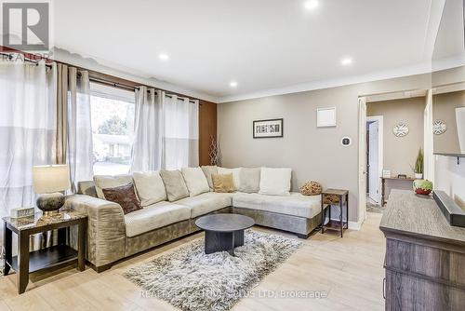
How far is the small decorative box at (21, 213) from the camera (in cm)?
236.9
